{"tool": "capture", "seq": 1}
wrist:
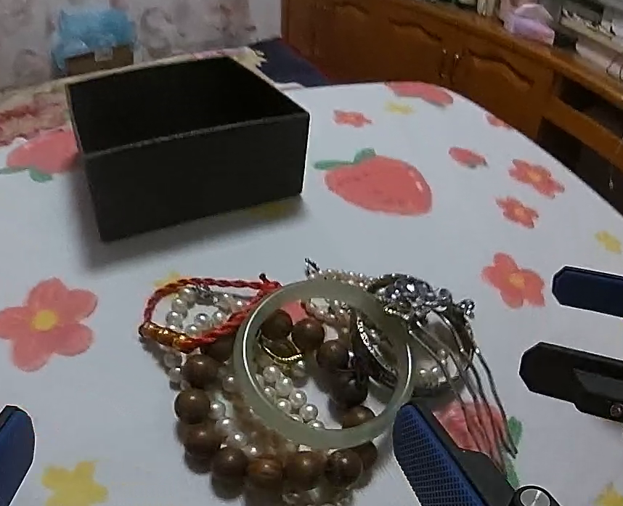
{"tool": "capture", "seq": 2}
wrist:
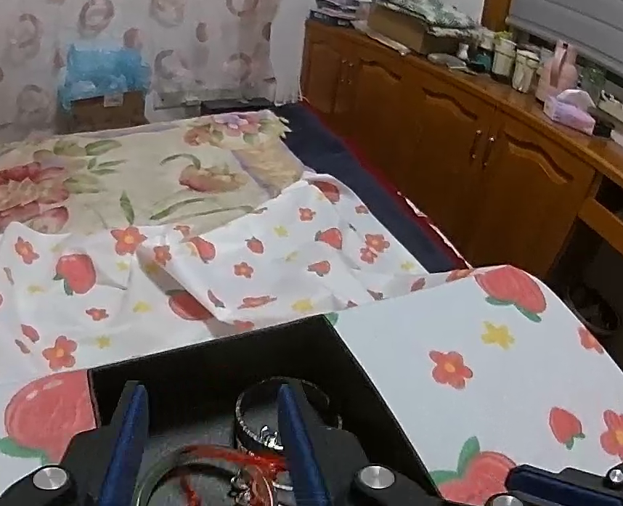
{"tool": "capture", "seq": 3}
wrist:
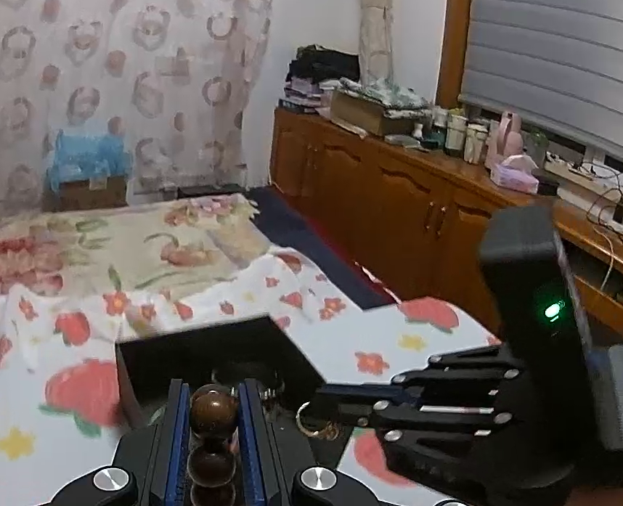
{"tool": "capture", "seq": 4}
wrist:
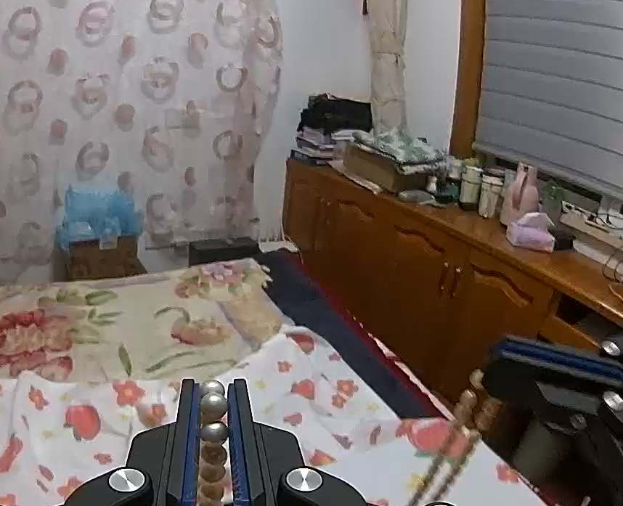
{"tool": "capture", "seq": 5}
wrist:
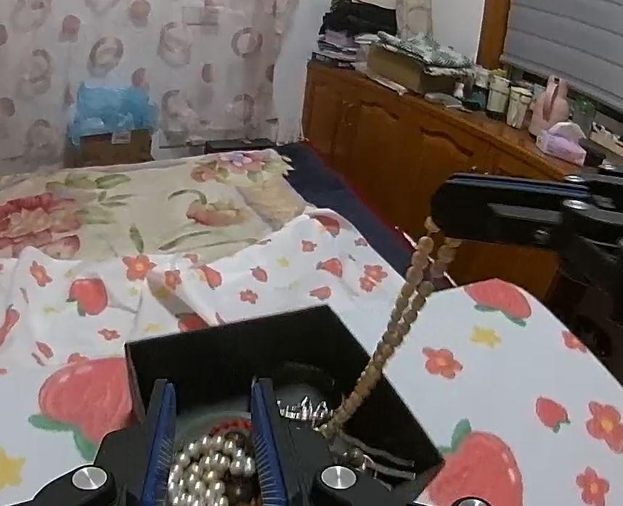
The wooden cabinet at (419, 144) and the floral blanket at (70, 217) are 126.6 centimeters apart.
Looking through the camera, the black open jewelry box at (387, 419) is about 23.3 centimeters away.
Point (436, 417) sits 29.3 centimeters from the camera.
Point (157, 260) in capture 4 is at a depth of 212.3 centimeters.
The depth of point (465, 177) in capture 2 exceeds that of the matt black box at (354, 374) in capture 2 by 126.5 centimeters.
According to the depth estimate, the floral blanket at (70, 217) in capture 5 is 95.8 centimeters from the camera.
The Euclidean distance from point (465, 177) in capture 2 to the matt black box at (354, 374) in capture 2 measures 140.5 centimeters.
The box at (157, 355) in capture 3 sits 31.4 centimeters from the camera.
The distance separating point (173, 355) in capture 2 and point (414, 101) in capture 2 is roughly 160.7 centimeters.
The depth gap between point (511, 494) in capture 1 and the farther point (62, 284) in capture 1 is 13.0 centimeters.
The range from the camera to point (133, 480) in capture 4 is 7.1 centimeters.
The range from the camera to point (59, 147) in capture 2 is 103.1 centimeters.
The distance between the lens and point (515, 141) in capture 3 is 154.5 centimeters.
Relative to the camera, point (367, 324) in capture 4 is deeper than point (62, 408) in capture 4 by 122.7 centimeters.
